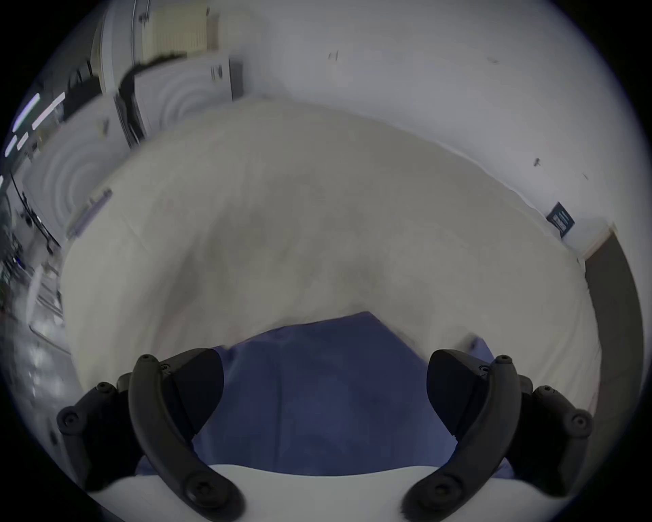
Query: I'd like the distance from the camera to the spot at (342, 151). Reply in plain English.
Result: It's roughly 296 millimeters from the lens.
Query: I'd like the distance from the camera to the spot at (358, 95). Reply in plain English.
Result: It's roughly 657 millimeters from the lens.
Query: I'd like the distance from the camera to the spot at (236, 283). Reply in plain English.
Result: It's roughly 162 millimeters from the lens.
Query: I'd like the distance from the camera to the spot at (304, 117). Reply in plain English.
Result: It's roughly 366 millimeters from the lens.
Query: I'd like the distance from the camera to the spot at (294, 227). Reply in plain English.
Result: It's roughly 200 millimeters from the lens.
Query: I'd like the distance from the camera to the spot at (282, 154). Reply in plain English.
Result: It's roughly 269 millimeters from the lens.
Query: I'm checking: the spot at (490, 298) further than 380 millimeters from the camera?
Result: no
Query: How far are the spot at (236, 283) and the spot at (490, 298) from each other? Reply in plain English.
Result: approx 303 millimeters
